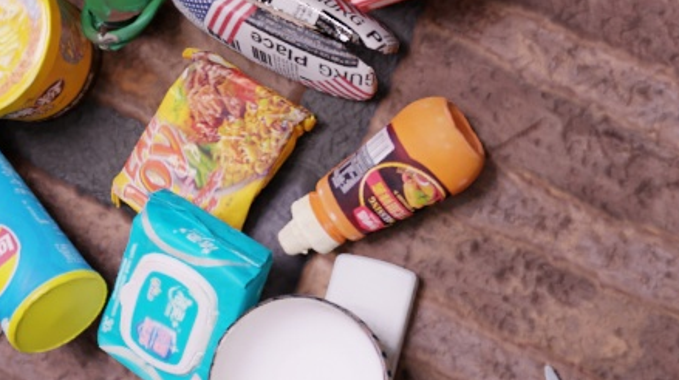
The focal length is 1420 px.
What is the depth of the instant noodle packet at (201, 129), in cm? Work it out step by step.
Edge pixels: (222, 57), (137, 213)
Physical size: about 12.2 cm
Apparent size = sqrt((222 - 137)^2 + (213 - 57)^2) = 178 px
Depth = focal length * physical size / apparent size = 1420 * 12.2 / 178 = 97.3 cm
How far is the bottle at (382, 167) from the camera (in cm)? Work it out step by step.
Edge pixels: (277, 237), (478, 137)
Physical size: about 14.9 cm
Apparent size = sqrt((478 - 277)^2 + (237 - 137)^2) = 225 px
Depth = focal length * physical size / apparent size = 1420 * 14.9 / 225 = 94.0 cm
